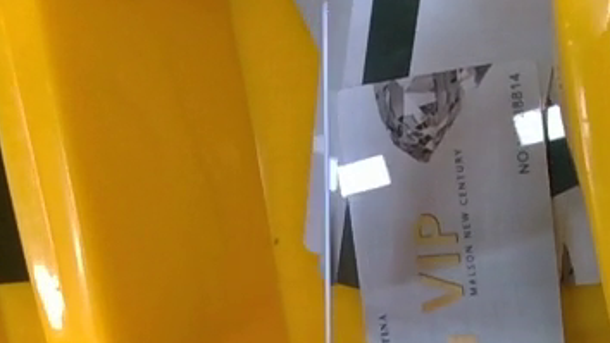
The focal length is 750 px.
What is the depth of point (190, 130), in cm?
19.2
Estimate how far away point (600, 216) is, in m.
0.117
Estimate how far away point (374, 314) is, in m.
0.211
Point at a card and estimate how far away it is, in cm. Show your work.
Position in the image: (443, 143)
Edge pixels: (355, 245), (552, 224)
Apparent span = sqrt((552 - 355)**2 + (245 - 224)**2) = 198 px
Actual span ~ 5.3 cm
Depth = focal length * actual span / apparent span = 750 * 5.3 / 198 = 20.1 cm
